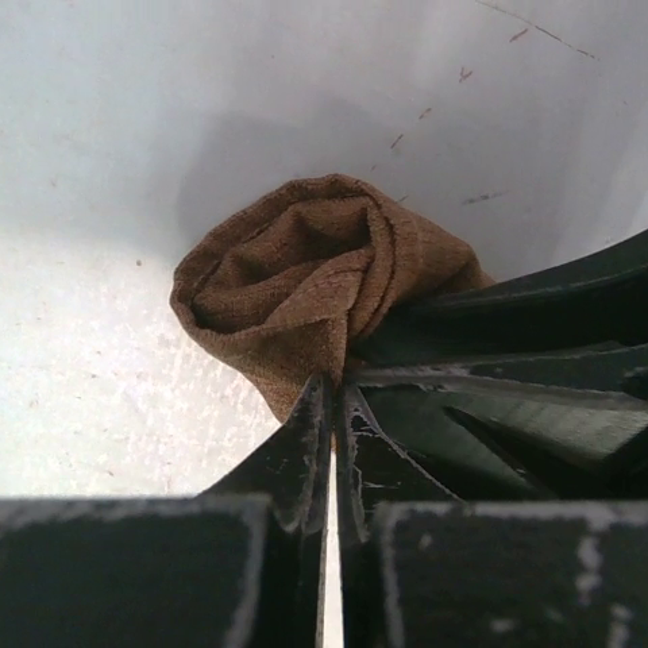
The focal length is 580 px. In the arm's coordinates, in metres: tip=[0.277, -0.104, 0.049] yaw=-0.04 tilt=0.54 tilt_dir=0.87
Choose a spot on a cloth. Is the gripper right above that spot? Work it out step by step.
Cloth: at (294, 277)
Spot straight below the gripper: (294, 328)
Gap right in the image ≈ -0.006 m
Gap up in the image ≈ 0.028 m
Image right, in the arm's axes = (cos(yaw), sin(yaw)) = (cos(-0.04), sin(-0.04)) = (0.999, -0.040)
Image up, in the arm's axes = (-sin(yaw), cos(yaw)) = (0.040, 0.999)
Move = gap right × image right + gap up × image up = -0.006 × (0.999, -0.040) + 0.028 × (0.040, 0.999) = (-0.005, 0.028) m
New position = tip + move = (0.277, -0.104) + (-0.005, 0.028) = (0.272, -0.076) m
Length of the move = √((-0.005)² + 0.028²) = 0.028 m
Lined up (within 0.02 m)? 0.028 ≥ 0.02, so no
